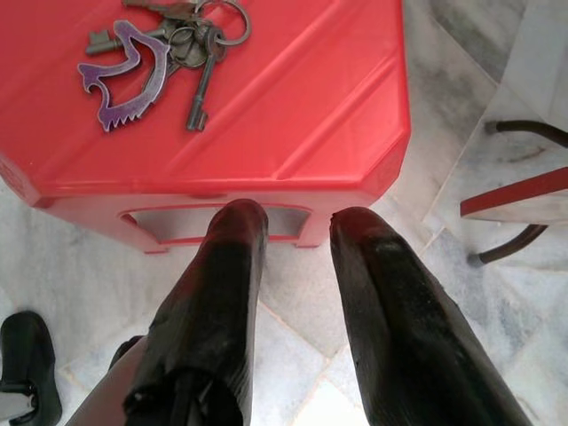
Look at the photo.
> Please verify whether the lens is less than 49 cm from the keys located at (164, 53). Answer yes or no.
Yes.
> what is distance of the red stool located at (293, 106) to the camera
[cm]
21.8 cm.
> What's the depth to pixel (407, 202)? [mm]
682 mm.
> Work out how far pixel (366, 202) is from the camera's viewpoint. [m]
0.262 m.
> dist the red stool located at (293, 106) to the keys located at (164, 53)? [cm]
8.1 cm.
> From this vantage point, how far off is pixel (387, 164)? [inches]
9.1 in.
